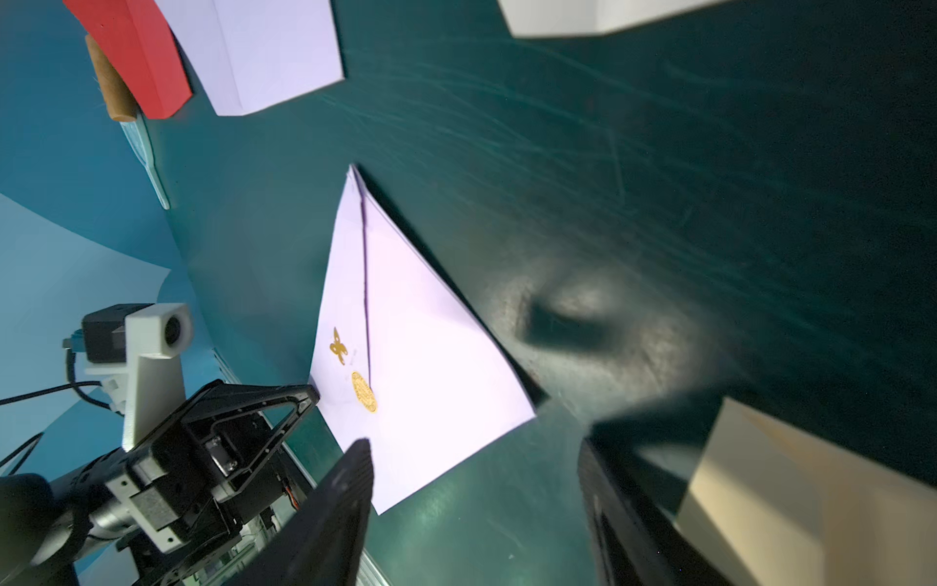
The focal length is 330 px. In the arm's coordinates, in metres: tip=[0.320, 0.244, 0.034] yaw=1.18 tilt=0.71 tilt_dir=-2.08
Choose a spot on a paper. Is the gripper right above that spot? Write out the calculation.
Paper: pixel (417, 383)
Going straight down, the gripper lands at: (516, 412)
Error right in the image ≈ -0.052 m
Error up in the image ≈ -0.017 m (measured parallel to the ground, though from here the point appears above the landing spot)
Image right, in the arm's axes = (cos(yaw), sin(yaw)) = (cos(1.18), sin(1.18)) = (0.381, 0.925)
Image up, in the arm's axes = (-sin(yaw), cos(yaw)) = (-0.925, 0.381)
Move = error right · image right + error up · image up = -0.052 · (0.381, 0.925) + (-0.017) · (-0.925, 0.381) = (-0.004, -0.055) m
Target = tip + move = (0.320, 0.244) + (-0.004, -0.055) = (0.316, 0.189) m
Length of the move = √((-0.004)² + (-0.055)²) = 0.055 m
Lined up (within 0.02 m)? 0.055 ≥ 0.02, so no
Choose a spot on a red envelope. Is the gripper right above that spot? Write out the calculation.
Red envelope: pixel (128, 27)
Going straight down, the gripper lands at: (516, 412)
Error right in the image ≈ -0.402 m
Error up in the image ≈ 0.158 m
Image right, in the arm's axes = (cos(yaw), sin(yaw)) = (cos(1.18), sin(1.18)) = (0.381, 0.925)
Image up, in the arm's axes = (-sin(yaw), cos(yaw)) = (-0.925, 0.381)
Move = error right · image right + error up · image up = -0.402 · (0.381, 0.925) + 0.158 · (-0.925, 0.381) = (-0.299, -0.312) m
Target = tip + move = (0.320, 0.244) + (-0.299, -0.312) = (0.021, -0.068) m
Length of the move = √((-0.299)² + (-0.312)²) = 0.432 m
Lined up (within 0.02 m)? 0.432 ≥ 0.02, so no
